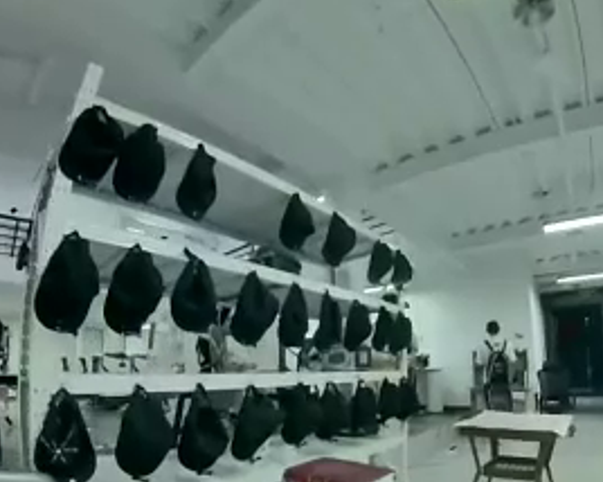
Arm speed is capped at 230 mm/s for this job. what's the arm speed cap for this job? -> The arm speed is capped at 230 mm/s.
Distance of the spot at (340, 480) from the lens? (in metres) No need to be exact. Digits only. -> 0.6
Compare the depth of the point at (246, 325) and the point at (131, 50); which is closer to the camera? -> point at (246, 325)
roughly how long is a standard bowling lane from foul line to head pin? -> It's 60 feet, or about 18.3 metres.
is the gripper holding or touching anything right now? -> No gripper is visible in the frame, and nothing can be seen being held or touched.
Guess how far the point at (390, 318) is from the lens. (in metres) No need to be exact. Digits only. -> 1.8
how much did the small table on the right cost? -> I can't tell its price from a photo.
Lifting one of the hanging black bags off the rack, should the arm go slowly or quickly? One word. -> Slowly
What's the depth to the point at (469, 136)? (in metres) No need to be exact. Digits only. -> 2.7
